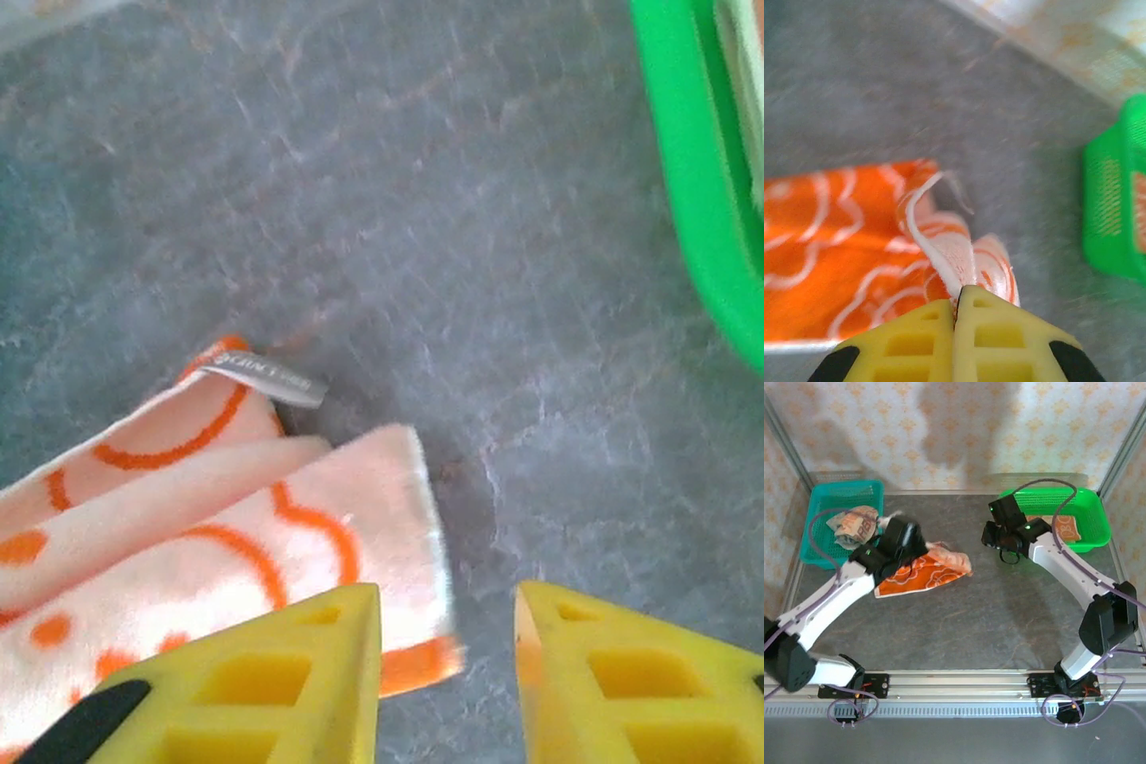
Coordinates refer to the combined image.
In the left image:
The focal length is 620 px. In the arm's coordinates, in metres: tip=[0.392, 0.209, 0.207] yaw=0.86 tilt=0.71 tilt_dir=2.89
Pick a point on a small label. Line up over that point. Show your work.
Small label: at (264, 379)
Spot straight below the gripper: (603, 528)
Offset right in the picture ≈ -0.157 m
Offset up in the picture ≈ 0.071 m
Picture right, in the arm's axes = (cos(yaw), sin(yaw)) = (cos(0.86), sin(0.86)) = (0.652, 0.758)
Picture up, in the arm's axes = (-sin(yaw), cos(yaw)) = (-0.758, 0.652)
Move = offset right × picture right + offset up × picture up = -0.157 × (0.652, 0.758) + 0.071 × (-0.758, 0.652) = (-0.156, -0.073) m
Target = tip + move = (0.392, 0.209) + (-0.156, -0.073) = (0.236, 0.136) m
Distance to move = √((-0.156)² + (-0.073)²) = 0.172 m
Lined up before the move (within 0.02 m)? 0.172 ≥ 0.02, so no
